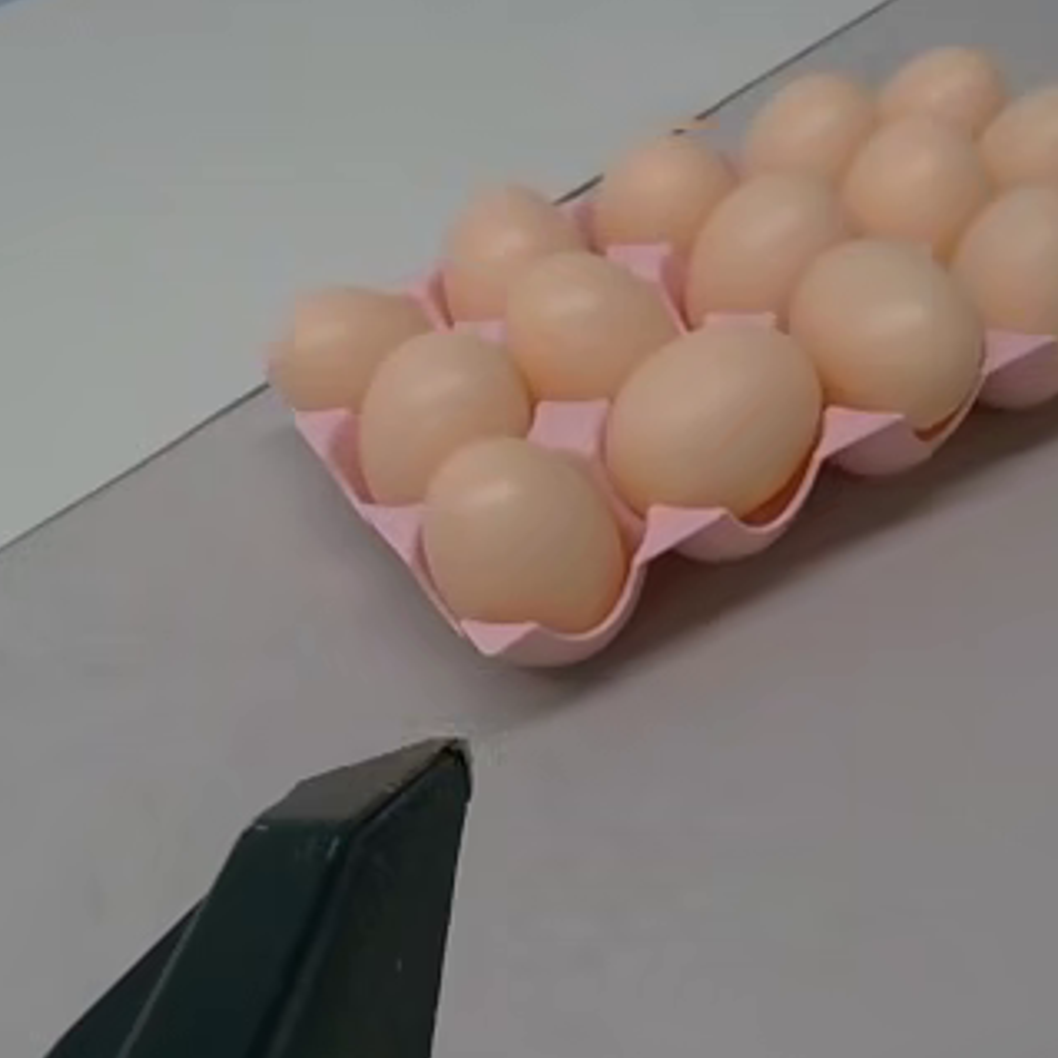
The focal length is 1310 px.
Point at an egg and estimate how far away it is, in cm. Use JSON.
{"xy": [714, 422], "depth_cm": 26.1}
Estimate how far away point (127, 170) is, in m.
0.454
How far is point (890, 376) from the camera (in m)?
0.269
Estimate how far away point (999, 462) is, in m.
0.309
